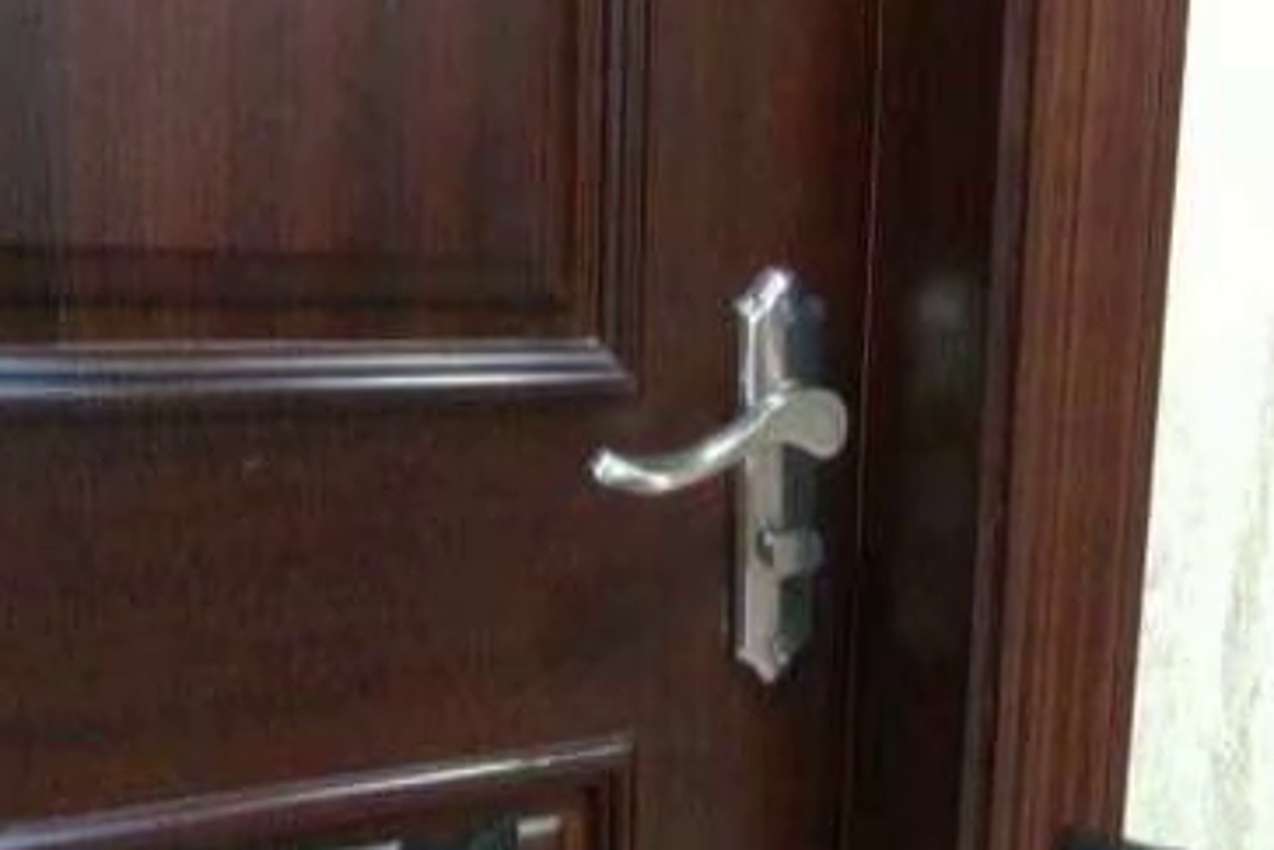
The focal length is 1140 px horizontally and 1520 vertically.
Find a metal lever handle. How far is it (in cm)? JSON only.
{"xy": [799, 418], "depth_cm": 52.2}
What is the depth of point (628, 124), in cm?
52.3
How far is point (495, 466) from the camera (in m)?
0.518
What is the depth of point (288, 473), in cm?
48.3
